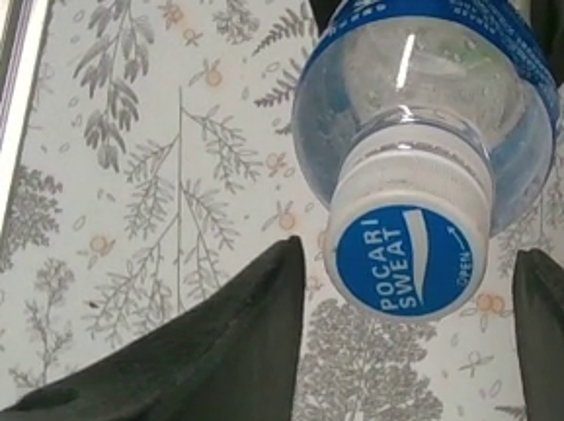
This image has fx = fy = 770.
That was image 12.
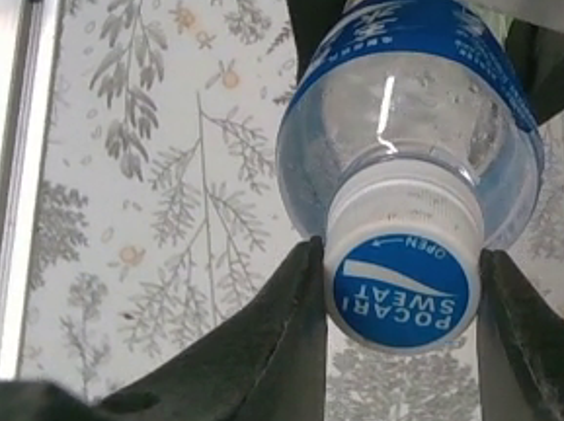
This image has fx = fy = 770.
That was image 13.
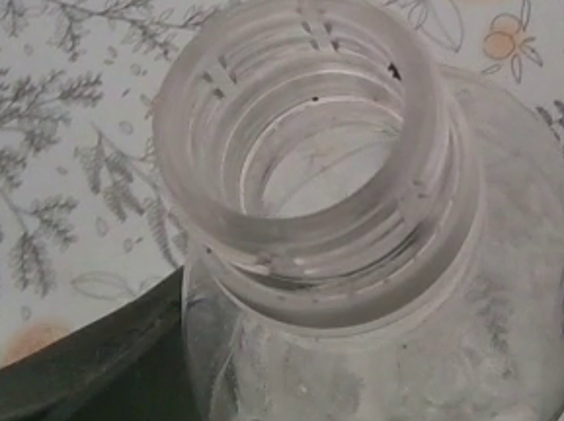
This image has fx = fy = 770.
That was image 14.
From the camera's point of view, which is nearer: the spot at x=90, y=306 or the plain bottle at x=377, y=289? plain bottle at x=377, y=289
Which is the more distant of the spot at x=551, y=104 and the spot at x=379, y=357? spot at x=551, y=104
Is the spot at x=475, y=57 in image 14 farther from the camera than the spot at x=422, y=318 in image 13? yes
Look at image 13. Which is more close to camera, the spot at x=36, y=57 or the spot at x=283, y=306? spot at x=283, y=306
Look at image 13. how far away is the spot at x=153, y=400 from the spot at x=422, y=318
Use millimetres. 66
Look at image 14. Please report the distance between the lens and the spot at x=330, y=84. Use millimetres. 114
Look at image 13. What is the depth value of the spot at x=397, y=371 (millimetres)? 408
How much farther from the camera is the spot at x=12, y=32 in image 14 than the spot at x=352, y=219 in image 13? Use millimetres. 186
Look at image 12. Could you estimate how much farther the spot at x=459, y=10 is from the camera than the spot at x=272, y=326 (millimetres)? 41
